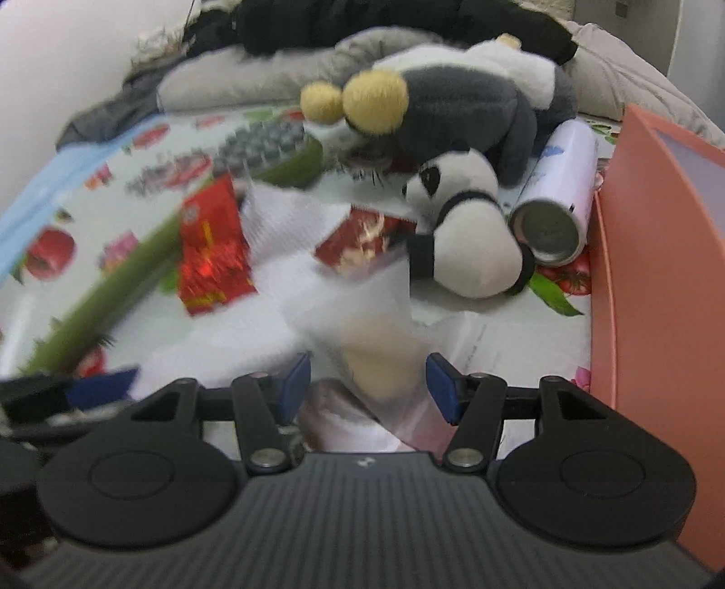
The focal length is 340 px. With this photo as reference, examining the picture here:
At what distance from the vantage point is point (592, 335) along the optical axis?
0.603ft

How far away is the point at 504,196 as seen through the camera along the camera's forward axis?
0.923 ft

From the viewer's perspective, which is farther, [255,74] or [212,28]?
[212,28]

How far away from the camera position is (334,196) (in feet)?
0.94

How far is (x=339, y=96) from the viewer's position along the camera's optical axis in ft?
0.91

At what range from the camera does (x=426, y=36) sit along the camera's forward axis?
0.39 m

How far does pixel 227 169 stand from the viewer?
26.0cm

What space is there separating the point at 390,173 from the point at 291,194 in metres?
0.11

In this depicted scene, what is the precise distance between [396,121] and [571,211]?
0.14 meters

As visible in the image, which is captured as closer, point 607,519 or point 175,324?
point 607,519

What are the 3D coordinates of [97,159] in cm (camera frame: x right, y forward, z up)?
(-47.4, 41.6, 21.2)

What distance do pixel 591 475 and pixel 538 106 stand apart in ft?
1.15

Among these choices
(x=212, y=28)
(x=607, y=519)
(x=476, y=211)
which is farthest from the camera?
(x=212, y=28)

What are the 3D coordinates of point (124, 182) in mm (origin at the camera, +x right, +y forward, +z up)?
(-314, 336, 126)

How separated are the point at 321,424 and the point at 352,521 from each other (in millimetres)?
130

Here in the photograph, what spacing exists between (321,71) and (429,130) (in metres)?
0.30

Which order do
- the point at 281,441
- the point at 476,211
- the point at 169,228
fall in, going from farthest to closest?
the point at 169,228 > the point at 476,211 > the point at 281,441

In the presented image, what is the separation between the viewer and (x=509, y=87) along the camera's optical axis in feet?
0.83

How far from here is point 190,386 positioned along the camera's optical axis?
7.8 centimetres

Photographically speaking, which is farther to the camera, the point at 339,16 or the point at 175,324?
the point at 339,16

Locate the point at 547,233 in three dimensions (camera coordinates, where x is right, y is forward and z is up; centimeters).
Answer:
(12.7, 21.4, 3.4)

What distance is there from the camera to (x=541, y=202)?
202mm

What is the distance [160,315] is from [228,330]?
0.212 ft
